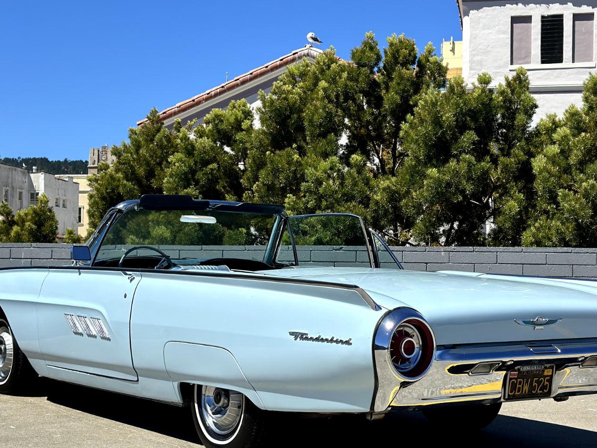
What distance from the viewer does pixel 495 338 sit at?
407 cm

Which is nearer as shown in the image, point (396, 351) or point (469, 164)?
point (396, 351)

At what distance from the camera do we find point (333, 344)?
3923 mm

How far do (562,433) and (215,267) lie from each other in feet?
8.50

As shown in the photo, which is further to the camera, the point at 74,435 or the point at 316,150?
the point at 316,150

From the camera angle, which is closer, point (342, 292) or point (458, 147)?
point (342, 292)

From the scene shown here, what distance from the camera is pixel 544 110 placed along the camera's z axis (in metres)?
18.8

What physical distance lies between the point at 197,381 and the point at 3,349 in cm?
271

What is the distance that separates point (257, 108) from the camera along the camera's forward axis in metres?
14.4

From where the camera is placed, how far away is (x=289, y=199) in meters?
12.7

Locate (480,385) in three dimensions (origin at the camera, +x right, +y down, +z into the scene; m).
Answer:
(0.85, 0.76, 3.98)

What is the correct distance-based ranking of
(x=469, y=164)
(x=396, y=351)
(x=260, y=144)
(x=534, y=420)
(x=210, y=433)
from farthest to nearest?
(x=260, y=144)
(x=469, y=164)
(x=534, y=420)
(x=210, y=433)
(x=396, y=351)

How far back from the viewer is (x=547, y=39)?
64.1 feet

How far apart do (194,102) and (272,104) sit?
30.0 feet

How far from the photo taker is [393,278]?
4792 mm

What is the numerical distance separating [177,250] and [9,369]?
1.78 m

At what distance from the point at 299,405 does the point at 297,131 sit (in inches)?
405

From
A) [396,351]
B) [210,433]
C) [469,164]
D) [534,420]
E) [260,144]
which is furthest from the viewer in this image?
[260,144]

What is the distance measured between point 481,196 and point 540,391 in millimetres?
8410

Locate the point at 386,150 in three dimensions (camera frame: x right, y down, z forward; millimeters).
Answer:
(1453, -1212, 14079)

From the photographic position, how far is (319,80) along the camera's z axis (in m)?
14.2

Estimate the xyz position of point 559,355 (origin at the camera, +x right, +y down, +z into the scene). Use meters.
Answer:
(1.29, 0.65, 4.20)

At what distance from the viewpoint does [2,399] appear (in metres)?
6.55
